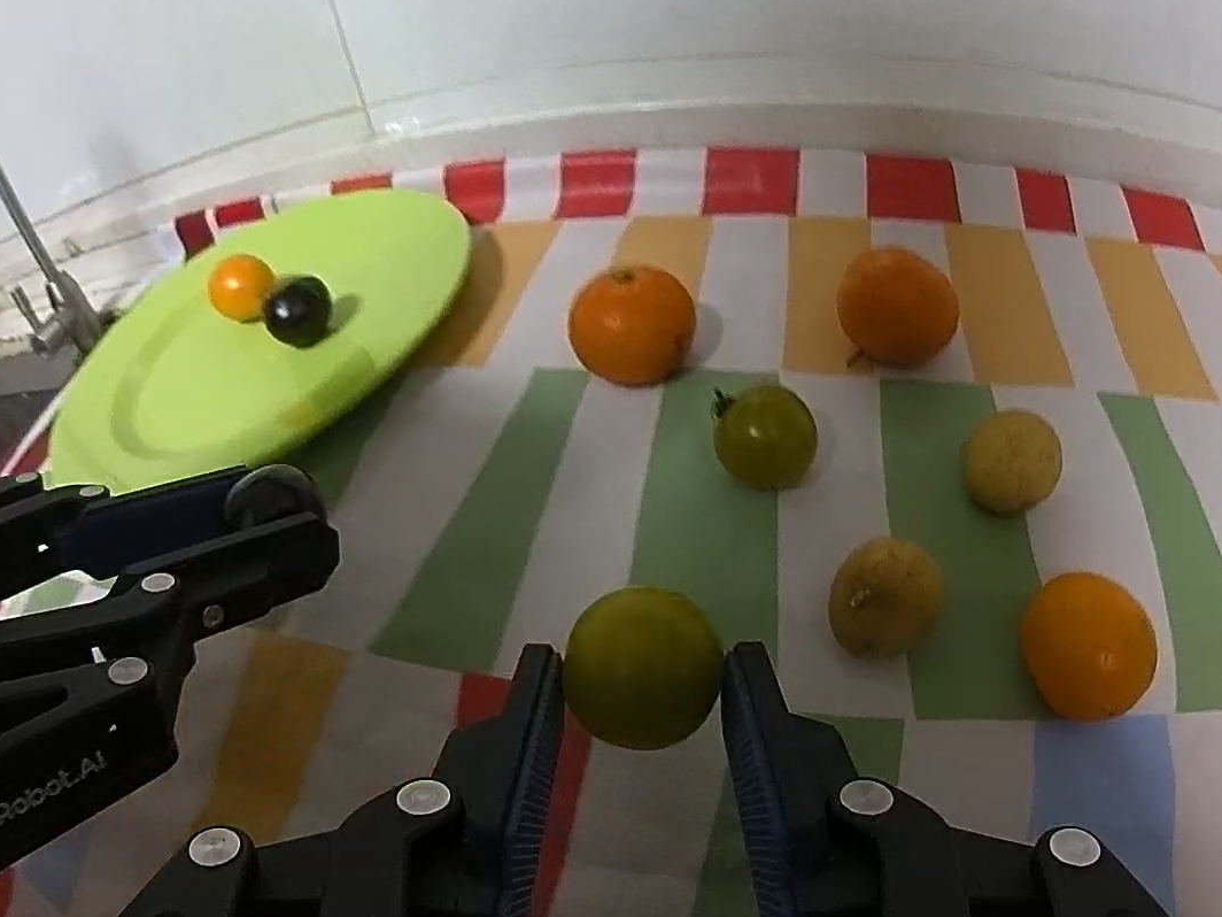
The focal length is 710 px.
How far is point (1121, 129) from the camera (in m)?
0.255
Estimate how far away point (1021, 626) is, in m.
0.144
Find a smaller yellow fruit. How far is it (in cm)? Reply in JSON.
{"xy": [890, 587], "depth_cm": 14.4}
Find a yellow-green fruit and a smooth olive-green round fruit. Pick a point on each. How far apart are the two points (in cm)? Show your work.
Yellow-green fruit: pixel (1011, 453), depth ≈ 16.6 cm
Smooth olive-green round fruit: pixel (762, 426), depth ≈ 18.3 cm
Difference across the image ≈ 6.5 cm
Depth difference = 18.3 − 16.6 = 1.7 cm
Total distance = √(difference across the image² + depth difference²) = √(6.5² + 1.7²) = 6.7 cm
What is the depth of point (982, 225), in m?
0.275
